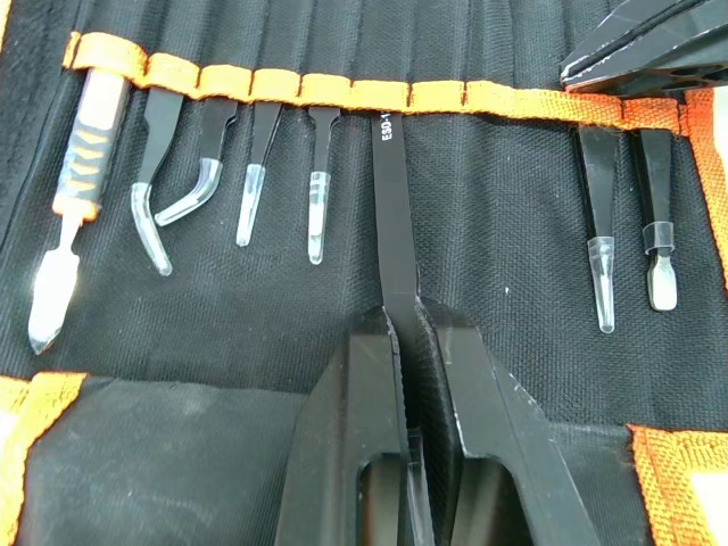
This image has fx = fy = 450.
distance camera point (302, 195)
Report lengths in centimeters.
12.1 cm

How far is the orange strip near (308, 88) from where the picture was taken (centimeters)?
12.7 cm

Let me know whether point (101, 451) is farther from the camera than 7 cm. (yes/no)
yes

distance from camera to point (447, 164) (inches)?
4.8 in

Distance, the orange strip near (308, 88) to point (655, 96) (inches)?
3.9 in

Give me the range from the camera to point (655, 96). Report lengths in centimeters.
12.6 cm

